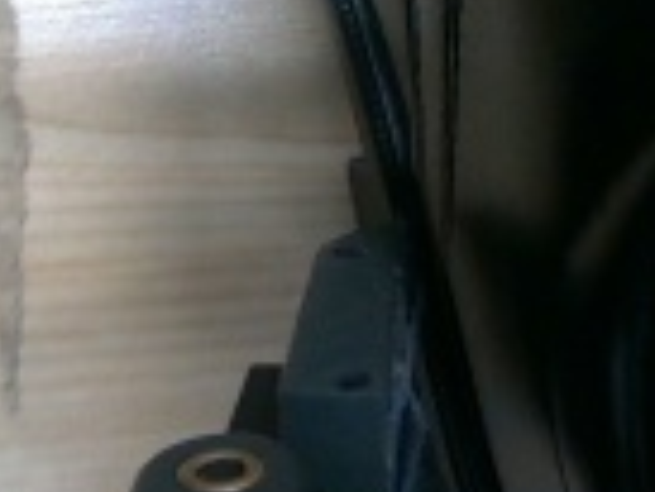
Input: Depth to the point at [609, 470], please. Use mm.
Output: 82 millimeters
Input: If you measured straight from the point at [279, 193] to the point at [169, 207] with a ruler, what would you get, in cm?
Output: 1.6 centimeters
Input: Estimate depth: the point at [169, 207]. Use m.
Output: 0.153 meters
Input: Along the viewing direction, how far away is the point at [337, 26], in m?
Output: 0.150 meters
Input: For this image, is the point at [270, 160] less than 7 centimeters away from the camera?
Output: Nope
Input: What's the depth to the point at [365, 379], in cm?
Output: 8.0 centimeters
